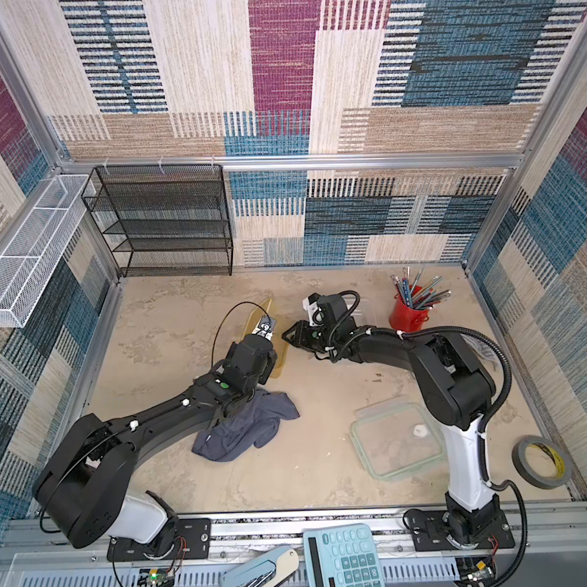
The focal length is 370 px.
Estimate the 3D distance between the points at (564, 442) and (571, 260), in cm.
42.8
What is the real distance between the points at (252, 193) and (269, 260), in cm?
25.5
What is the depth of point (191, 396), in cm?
58.9
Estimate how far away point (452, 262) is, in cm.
127.2
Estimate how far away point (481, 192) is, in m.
1.068
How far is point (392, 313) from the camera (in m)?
1.081
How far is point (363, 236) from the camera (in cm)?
118.6
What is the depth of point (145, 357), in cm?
102.6
